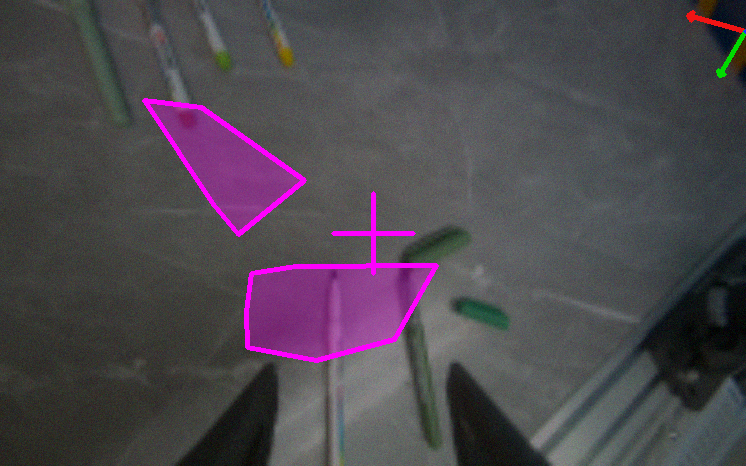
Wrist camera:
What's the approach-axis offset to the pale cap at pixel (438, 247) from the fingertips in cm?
11 centimetres.

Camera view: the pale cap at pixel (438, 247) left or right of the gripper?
Right.

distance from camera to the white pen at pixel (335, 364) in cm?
18 centimetres.

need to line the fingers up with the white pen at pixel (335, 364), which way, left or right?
Left.

